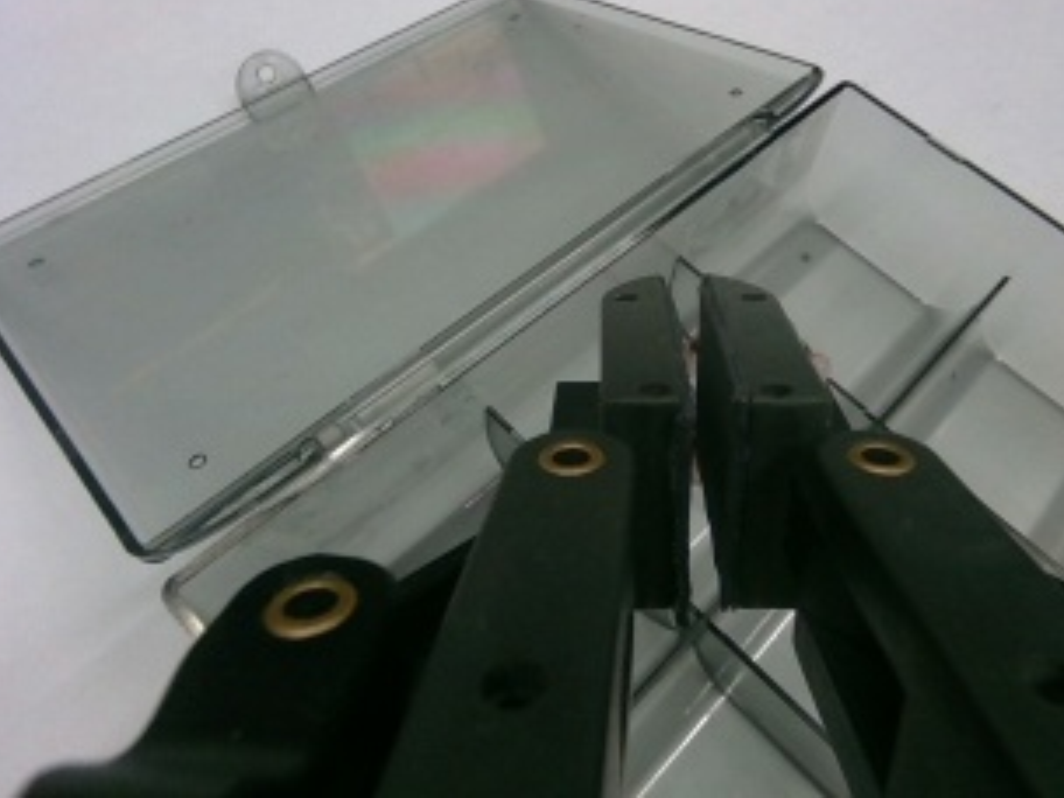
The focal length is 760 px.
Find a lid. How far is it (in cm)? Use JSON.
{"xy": [236, 299], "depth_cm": 18.9}
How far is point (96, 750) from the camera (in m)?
0.140
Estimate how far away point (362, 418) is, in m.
0.131
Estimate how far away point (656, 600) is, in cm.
8.7
